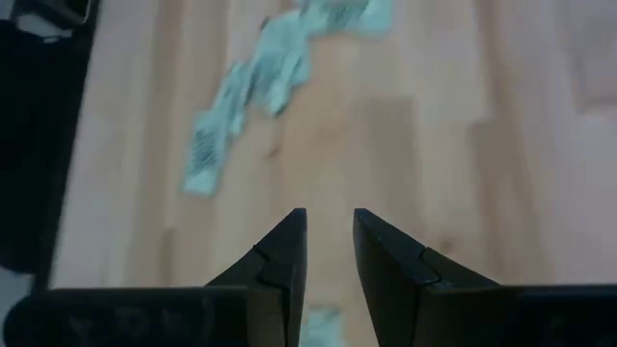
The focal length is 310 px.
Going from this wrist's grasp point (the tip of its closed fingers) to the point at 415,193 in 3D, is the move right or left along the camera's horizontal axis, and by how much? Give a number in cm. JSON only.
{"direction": "right", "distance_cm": 5.3}

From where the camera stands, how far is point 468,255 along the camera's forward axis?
169 mm

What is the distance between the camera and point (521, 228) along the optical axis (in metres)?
0.164

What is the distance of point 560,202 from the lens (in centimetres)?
16.2

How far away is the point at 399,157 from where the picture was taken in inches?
7.45

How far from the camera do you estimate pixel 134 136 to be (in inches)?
9.76

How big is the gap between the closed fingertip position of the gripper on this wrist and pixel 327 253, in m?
0.085

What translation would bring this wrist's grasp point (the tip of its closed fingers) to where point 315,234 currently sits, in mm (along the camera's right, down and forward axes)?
(-5, 20, 84)

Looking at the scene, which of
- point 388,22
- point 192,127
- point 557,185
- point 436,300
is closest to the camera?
point 436,300

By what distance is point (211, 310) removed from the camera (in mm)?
36

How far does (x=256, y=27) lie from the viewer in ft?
0.784

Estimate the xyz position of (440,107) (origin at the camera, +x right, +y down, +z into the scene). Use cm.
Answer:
(8.1, -3.9, 18.9)

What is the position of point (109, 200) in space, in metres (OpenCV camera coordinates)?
(-0.152, 0.022, 0.240)

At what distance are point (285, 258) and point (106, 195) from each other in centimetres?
23.0

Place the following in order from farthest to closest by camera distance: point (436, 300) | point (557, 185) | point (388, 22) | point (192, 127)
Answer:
1. point (192, 127)
2. point (388, 22)
3. point (557, 185)
4. point (436, 300)

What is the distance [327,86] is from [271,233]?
0.494 ft

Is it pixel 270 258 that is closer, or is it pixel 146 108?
pixel 270 258

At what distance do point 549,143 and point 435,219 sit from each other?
0.074 metres

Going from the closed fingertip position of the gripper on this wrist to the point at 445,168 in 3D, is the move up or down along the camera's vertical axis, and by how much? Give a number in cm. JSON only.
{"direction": "up", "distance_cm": 2.1}

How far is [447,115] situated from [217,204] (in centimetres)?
15.9

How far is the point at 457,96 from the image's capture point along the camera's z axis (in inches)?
7.39

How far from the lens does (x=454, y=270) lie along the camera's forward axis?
0.211 ft

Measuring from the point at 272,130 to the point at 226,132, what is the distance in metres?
0.035

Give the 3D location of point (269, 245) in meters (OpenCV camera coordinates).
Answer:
(-0.009, 0.018, 0.077)

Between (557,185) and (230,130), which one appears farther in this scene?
(230,130)

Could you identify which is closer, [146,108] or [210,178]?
[210,178]

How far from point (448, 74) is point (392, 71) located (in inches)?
1.33
